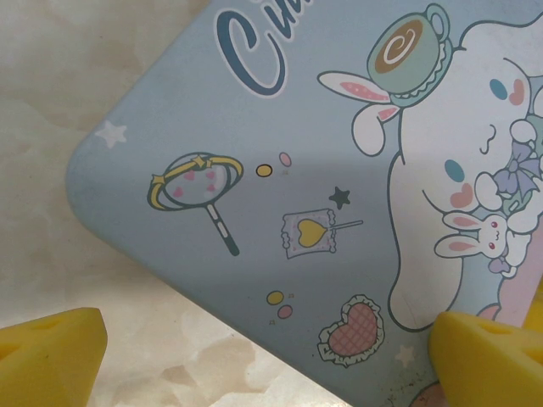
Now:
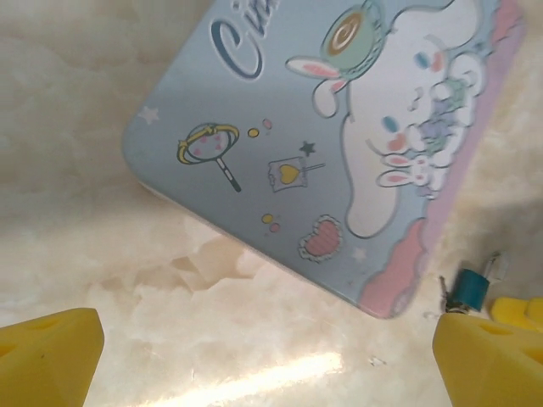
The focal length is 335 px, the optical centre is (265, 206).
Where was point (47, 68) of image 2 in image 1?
[22, 126]
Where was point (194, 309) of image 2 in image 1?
out of view
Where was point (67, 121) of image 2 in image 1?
[41, 192]
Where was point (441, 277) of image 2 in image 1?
hidden
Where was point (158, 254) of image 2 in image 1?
[145, 363]
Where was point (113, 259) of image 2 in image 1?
hidden
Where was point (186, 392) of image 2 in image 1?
out of view
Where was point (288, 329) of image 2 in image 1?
out of view
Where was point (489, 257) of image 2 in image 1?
out of view
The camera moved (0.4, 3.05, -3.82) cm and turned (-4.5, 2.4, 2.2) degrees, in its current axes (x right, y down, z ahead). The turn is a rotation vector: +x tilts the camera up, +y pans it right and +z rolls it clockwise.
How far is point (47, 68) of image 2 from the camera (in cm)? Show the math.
Match in image 1: (22, 126)
Lens distortion: small
Without the rotation = (22, 126) rotated by (4.5, -2.4, -2.2) degrees = (-9, 105)
Shift in x = -9 - 47 = -56 px
Pixels from centre = -9 - 265 = -274 px
Depth = (focal length * move right - pixels from centre * move ahead) / shift = (335 * 0.4 - (-274) * (-3.82)) / (-56) = (134 - 1046.68) / (-56) = -912.68 / (-56) = 16.3 cm
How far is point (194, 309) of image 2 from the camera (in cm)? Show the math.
Match in image 1: out of view, so can't triangulate
Depth by eye: about 18.3 cm
